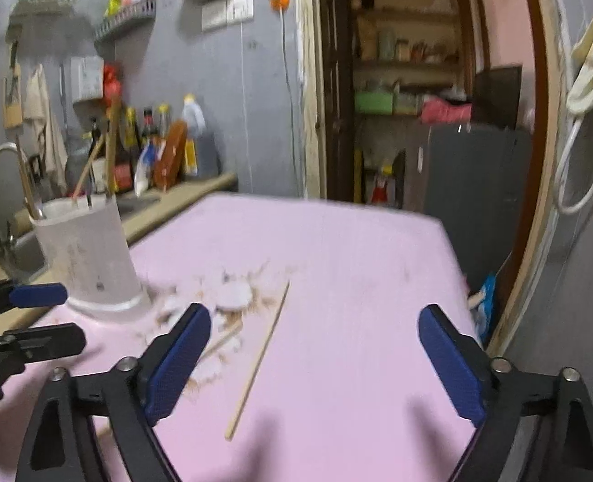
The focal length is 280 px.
checking depth order, the open doorway located at (414, 85) or the surface at (462, 142) nearer the camera?
the surface at (462, 142)

What's the length of the vector from the open doorway located at (414, 85) to the surface at (220, 273)? I need it in centimetres.
182.2 cm

Compare the depth of the surface at (257, 406) and the surface at (356, 203); which is closer to the camera?
the surface at (257, 406)

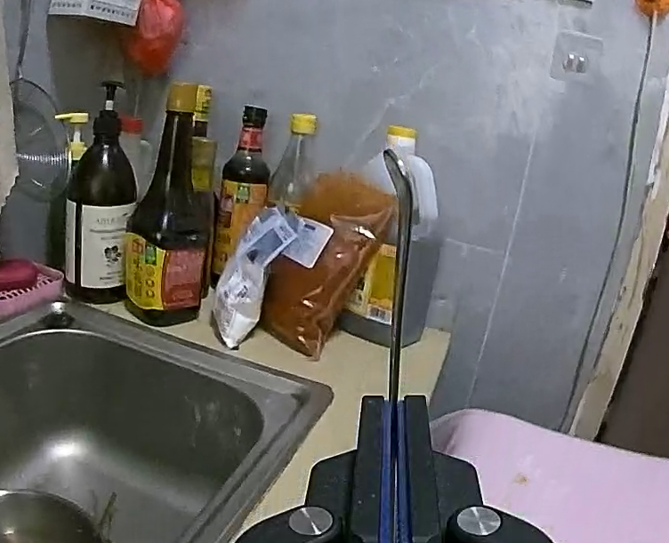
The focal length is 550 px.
checking depth order, the tabletop located at (294, 363) or the pink mat located at (650, 509) nearer the camera?
the pink mat

What's the length of the vector from the pink mat located at (650, 509) to the tabletop located at (294, 363)? I need it in centimetres.
37.8 cm

Compare the depth of the surface at (584, 483) and the surface at (12, 340); which is closer to the camera?
the surface at (584, 483)

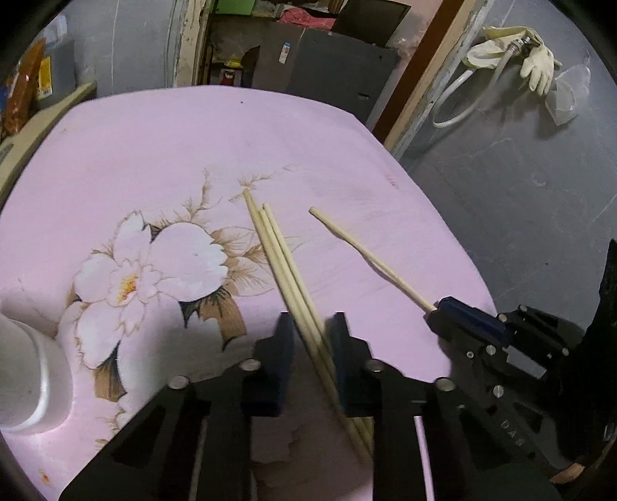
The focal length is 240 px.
checking depth order, the surface at (359, 325) or the surface at (196, 153) nearer the camera?
the surface at (359, 325)

What's the length of the vector from the surface at (359, 325) to the pink flowered cloth located at (154, 154)? I need it in centimetres.
20.3 cm

Compare the depth of the pink flowered cloth located at (154, 154) and the surface at (181, 407); which is closer to the camera?
the surface at (181, 407)

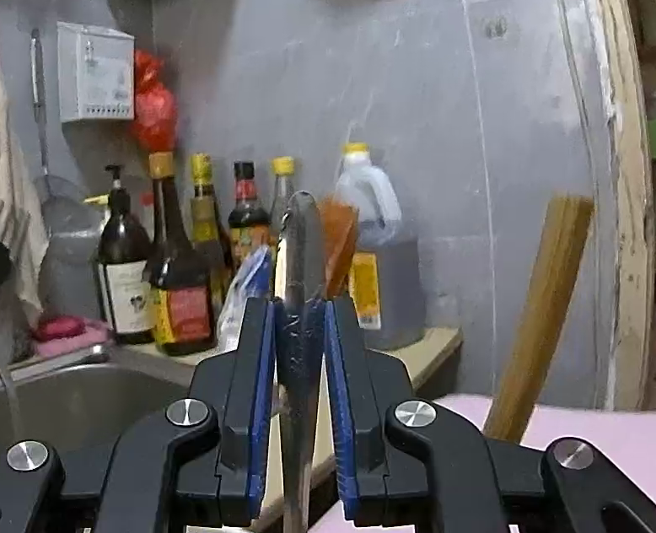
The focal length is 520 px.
checking depth order, the surface at (18, 310) or the surface at (525, 63) nearer the camera?
the surface at (525, 63)

What's the length of the vector from the surface at (18, 310) to the surface at (612, 394)? I need it in centimetres.
82.2 cm

Compare the depth of the surface at (275, 328) and the steel sink located at (61, 410); which is closer to the camera?
the surface at (275, 328)

